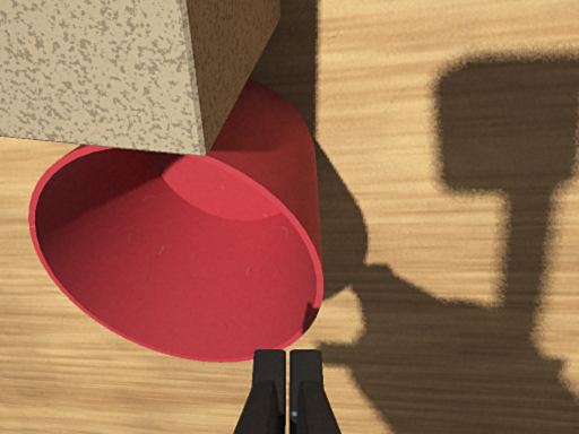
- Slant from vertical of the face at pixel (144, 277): 11 deg
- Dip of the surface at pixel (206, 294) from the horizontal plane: 79 deg
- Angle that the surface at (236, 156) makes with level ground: 80 deg
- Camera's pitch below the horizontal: 49 deg
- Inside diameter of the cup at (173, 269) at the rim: 0.078 m
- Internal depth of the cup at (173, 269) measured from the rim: 0.055 m
